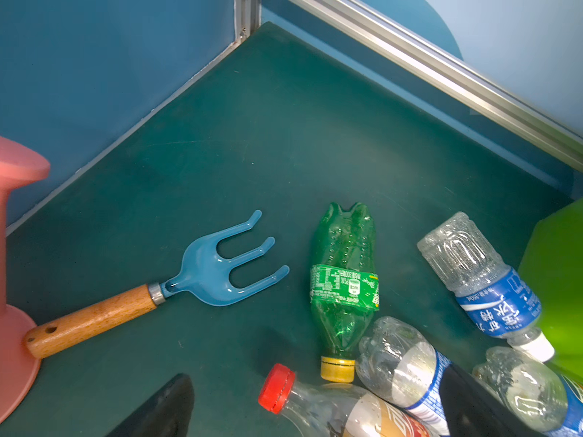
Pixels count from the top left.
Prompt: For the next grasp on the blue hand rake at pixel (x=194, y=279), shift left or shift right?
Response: Left

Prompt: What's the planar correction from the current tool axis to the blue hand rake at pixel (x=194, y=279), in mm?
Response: Left by 106 millimetres and down by 44 millimetres

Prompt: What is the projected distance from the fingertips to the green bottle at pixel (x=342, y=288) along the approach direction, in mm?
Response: 121 millimetres

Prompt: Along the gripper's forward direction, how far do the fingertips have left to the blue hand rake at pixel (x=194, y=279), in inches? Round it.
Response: 5 inches

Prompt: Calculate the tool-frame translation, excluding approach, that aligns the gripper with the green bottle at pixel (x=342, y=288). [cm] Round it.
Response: Right by 3 centimetres and down by 5 centimetres

